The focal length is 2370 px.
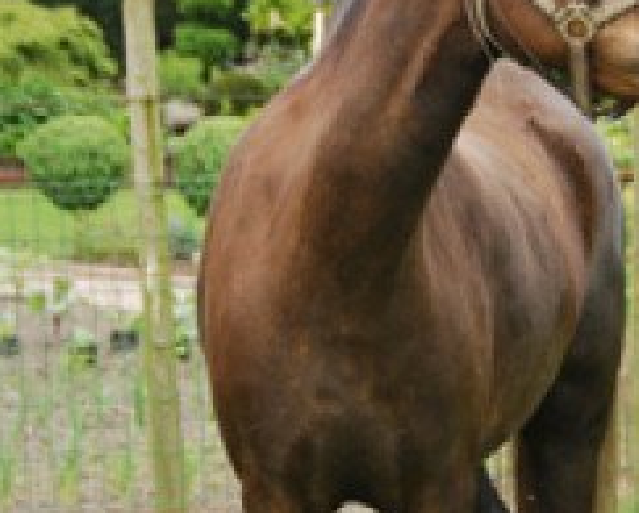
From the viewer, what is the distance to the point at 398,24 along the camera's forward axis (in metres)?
4.46

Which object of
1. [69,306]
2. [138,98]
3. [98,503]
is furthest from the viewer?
[69,306]

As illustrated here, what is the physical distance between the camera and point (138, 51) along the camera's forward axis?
6.62 metres

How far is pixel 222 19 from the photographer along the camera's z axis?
1015 inches

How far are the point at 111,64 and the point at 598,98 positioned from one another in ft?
63.5

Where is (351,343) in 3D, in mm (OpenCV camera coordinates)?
(59, 163, 4459)

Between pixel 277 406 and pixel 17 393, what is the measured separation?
16.9 ft

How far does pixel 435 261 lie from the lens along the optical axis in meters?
4.60

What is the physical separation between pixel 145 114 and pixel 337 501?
2284 millimetres

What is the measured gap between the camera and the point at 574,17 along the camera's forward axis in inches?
163

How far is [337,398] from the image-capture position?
14.7 feet

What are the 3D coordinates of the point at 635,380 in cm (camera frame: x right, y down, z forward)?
(96, 38, 720)

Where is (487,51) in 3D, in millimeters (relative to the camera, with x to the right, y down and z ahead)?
(311, -379, 4388)

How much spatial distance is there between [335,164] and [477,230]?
1.64 ft

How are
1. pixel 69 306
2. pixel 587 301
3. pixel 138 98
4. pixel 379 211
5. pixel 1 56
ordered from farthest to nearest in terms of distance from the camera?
pixel 1 56 > pixel 69 306 > pixel 138 98 > pixel 587 301 > pixel 379 211

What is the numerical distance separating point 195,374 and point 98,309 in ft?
5.54

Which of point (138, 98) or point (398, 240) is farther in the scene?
point (138, 98)

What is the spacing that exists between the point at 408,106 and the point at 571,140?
49.7 inches

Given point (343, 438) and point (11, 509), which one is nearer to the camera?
point (343, 438)

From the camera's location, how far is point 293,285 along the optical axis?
4490 mm

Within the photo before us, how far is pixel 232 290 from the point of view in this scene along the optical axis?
461 cm

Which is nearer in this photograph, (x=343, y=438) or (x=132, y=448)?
(x=343, y=438)

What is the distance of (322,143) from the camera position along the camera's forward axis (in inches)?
177
